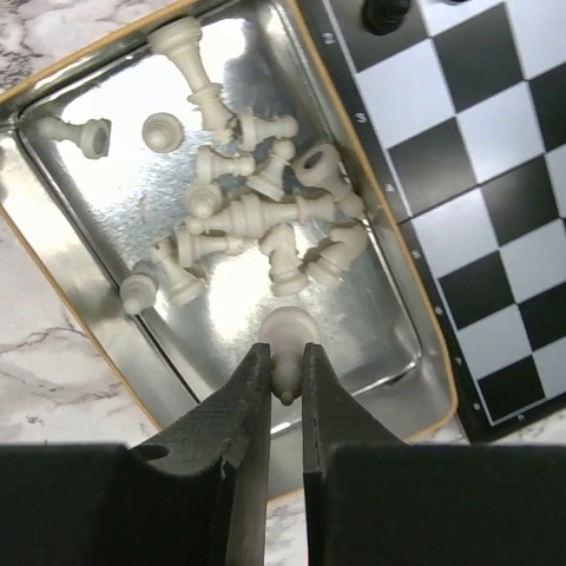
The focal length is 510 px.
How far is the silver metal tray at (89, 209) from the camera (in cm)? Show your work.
True size ≈ 12.4 cm
Edge pixels: (79, 318), (373, 184)
Size in pixels = √((373 − 79)² + (318 − 184)²) = 323 px
Distance = focal length × true size / size in pixels = 510 × 12.4 / 323 = 19.6 cm
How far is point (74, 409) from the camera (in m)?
0.252
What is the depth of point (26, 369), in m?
0.240
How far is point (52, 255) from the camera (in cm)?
18.5
